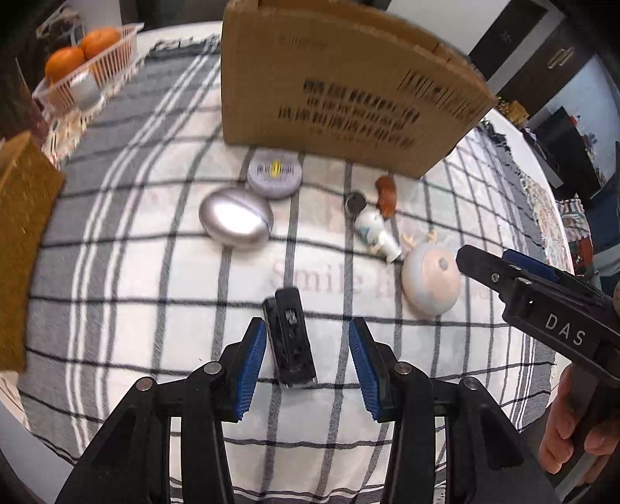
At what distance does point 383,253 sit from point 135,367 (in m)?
0.239

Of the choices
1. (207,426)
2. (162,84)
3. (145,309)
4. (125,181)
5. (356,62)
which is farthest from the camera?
(162,84)

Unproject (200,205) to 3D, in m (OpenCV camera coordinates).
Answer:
(-0.085, -0.046, 0.173)

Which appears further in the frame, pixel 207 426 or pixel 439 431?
pixel 439 431

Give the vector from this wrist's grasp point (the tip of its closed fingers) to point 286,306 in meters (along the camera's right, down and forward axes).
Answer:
(-0.012, -0.009, 0.011)

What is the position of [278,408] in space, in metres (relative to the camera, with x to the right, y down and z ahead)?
(-0.023, 0.115, 0.162)

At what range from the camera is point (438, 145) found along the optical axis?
0.193 metres

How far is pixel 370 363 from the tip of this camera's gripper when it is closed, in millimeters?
56

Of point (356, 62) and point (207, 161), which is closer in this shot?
point (356, 62)

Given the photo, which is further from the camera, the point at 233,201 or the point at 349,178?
the point at 349,178

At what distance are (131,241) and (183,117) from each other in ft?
0.536

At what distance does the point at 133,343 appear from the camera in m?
0.150

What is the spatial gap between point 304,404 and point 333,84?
253 mm

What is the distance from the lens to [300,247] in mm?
204

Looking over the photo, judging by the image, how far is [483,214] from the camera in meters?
0.281

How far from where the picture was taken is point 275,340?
0.156 m

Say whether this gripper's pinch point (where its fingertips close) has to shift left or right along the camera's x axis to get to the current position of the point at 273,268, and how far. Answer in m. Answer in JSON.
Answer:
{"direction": "left", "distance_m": 0.027}

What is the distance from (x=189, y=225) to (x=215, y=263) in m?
0.043

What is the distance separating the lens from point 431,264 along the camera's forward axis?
19.3cm

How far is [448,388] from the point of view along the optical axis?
64mm

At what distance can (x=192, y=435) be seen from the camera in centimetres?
4.4

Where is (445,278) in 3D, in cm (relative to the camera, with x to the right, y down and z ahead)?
(12.6, 1.4, 19.1)

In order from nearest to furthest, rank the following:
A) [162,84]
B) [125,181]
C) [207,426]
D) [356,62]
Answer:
[207,426], [356,62], [125,181], [162,84]

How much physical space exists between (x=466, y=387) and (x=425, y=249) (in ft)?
0.535

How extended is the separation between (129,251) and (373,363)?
8.25 inches

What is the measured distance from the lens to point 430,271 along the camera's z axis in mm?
191

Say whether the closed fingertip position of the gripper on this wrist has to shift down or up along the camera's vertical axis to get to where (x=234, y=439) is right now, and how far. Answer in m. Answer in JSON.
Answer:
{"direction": "down", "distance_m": 0.107}
